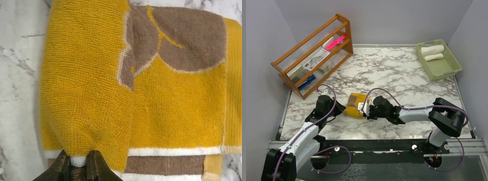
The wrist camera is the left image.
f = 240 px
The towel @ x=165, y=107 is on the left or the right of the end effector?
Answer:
Right.
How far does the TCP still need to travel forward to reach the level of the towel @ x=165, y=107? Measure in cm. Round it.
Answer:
Around 4 centimetres.
